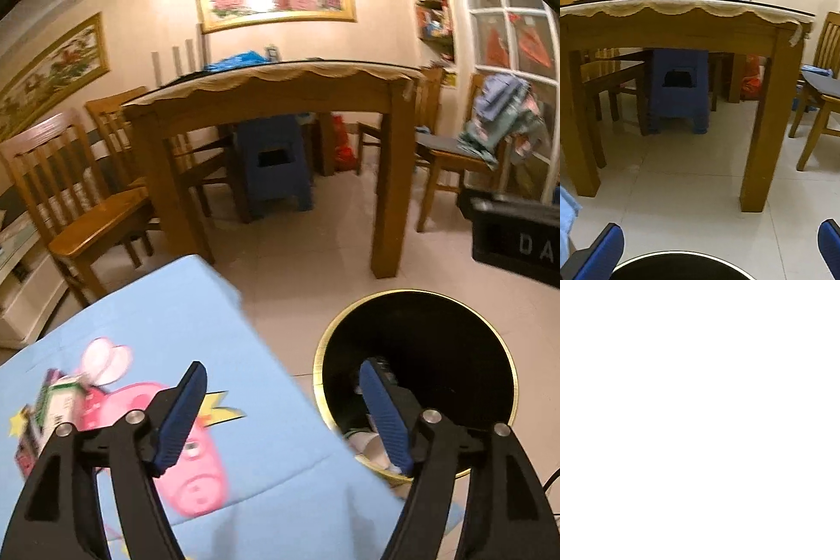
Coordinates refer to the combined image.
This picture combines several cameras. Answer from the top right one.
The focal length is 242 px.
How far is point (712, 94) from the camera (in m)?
1.74
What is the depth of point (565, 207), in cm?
37.9
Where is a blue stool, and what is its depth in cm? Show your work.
Position in the image: (676, 91)
Edges: (650, 90), (708, 92)
Apparent size = √((708 − 650)² + (92 − 90)²) = 58 px
Actual size ≈ 32.6 cm
Distance = focal length × actual size / apparent size = 242 × 32.6 / 58 = 136.0 cm
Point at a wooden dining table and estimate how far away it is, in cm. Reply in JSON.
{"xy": [673, 32], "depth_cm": 58.5}
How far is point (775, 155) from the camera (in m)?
0.80
